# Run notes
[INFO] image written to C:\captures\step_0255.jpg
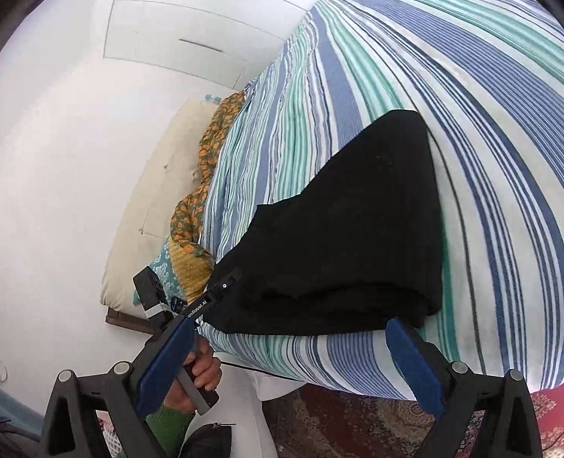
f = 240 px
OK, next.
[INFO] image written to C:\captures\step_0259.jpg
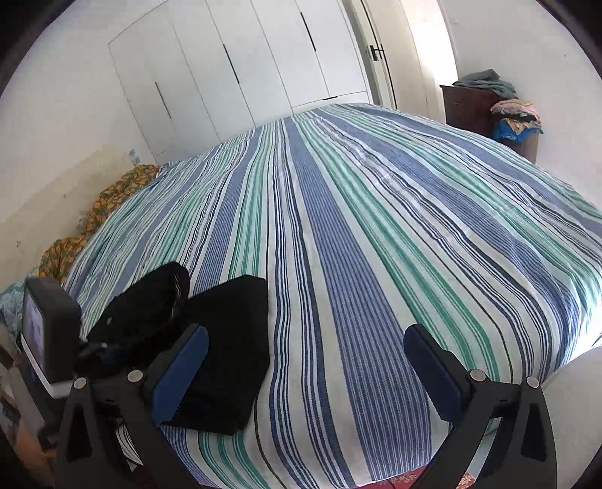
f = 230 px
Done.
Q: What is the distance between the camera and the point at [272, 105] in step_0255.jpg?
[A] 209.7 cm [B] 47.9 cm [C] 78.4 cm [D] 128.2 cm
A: [C] 78.4 cm
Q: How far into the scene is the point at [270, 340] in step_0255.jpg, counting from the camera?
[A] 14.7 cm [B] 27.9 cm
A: [B] 27.9 cm
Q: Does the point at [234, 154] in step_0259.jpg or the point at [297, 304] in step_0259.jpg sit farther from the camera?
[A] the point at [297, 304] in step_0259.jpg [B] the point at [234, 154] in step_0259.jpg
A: [B] the point at [234, 154] in step_0259.jpg
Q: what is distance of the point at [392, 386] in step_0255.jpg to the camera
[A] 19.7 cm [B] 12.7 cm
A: [B] 12.7 cm
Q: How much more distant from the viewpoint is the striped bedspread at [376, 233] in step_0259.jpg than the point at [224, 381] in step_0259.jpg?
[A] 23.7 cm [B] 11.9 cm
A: [B] 11.9 cm
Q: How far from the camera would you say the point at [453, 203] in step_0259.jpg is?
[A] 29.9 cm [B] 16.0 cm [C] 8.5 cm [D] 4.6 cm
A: [A] 29.9 cm
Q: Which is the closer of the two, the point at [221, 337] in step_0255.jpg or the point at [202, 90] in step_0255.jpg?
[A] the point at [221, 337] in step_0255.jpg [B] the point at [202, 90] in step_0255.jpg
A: [A] the point at [221, 337] in step_0255.jpg
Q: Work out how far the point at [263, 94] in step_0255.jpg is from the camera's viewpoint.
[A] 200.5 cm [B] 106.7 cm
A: [B] 106.7 cm
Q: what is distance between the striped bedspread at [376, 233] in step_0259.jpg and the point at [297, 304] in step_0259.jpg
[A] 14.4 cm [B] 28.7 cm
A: [A] 14.4 cm
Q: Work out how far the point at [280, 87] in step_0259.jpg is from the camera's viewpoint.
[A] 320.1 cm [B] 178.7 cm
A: [B] 178.7 cm
